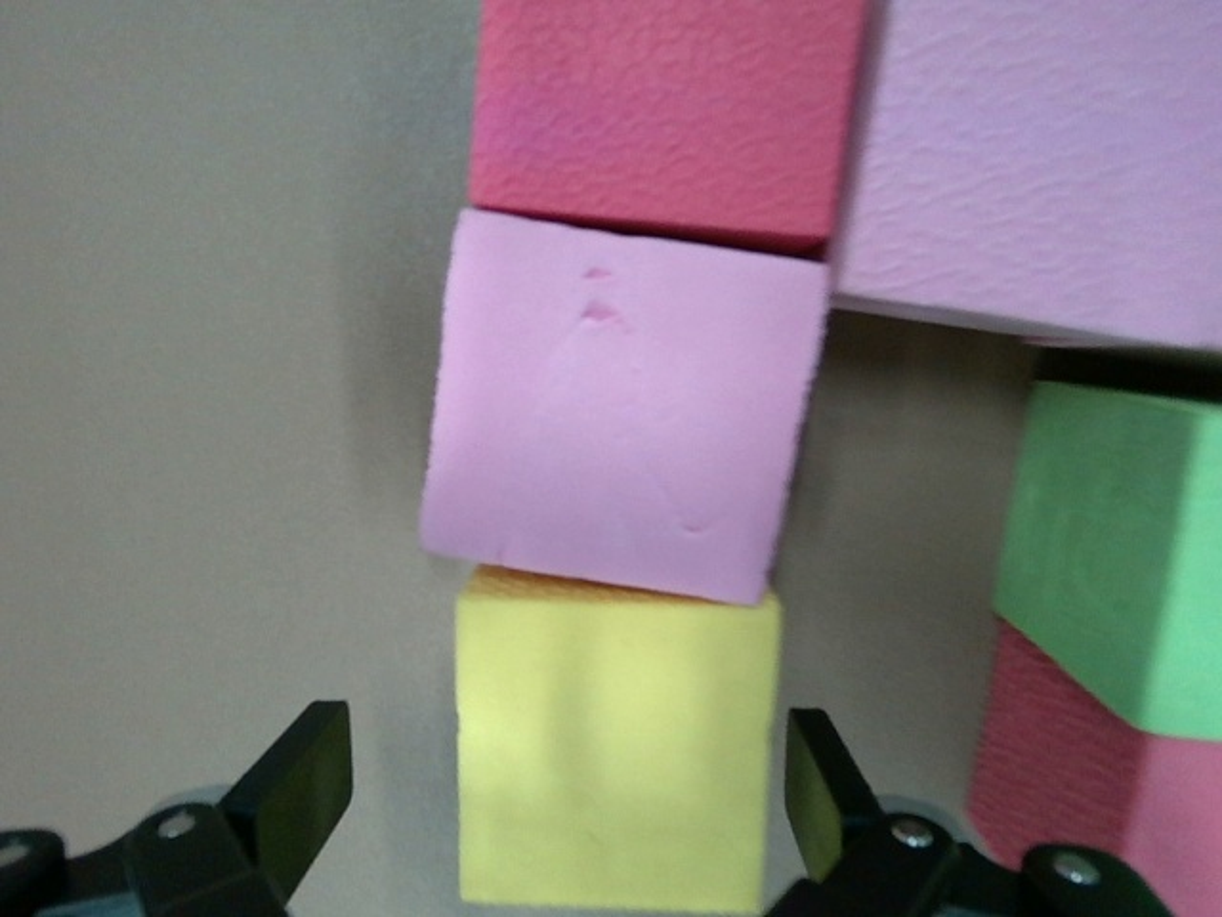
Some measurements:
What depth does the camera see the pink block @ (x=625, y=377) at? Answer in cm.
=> 12.6 cm
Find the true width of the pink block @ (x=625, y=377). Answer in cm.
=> 6.1 cm
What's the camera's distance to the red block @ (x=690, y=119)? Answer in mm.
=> 118 mm
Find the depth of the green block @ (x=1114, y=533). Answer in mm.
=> 145 mm
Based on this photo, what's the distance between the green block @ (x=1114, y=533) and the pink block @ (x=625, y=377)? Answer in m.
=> 0.103 m
